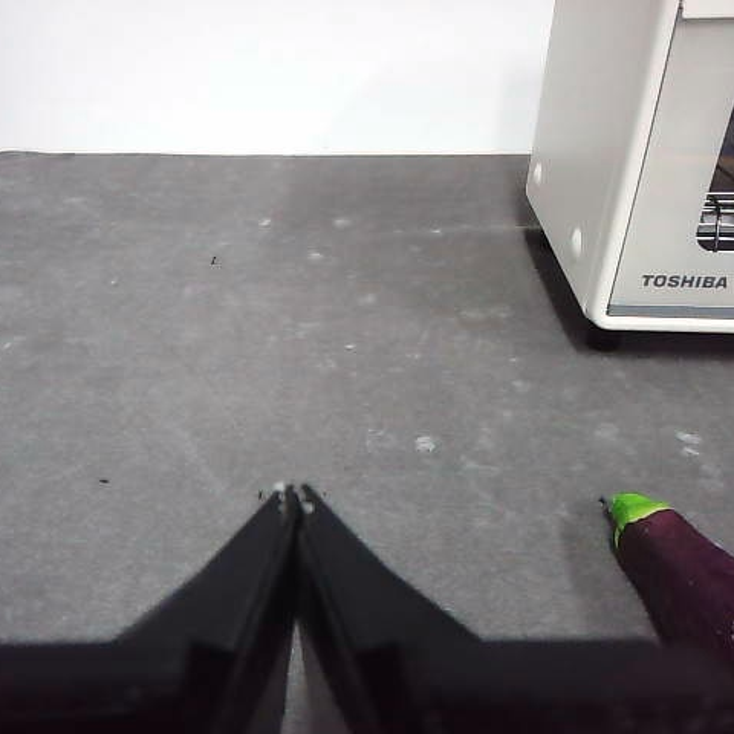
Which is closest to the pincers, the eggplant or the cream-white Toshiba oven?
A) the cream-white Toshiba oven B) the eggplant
B
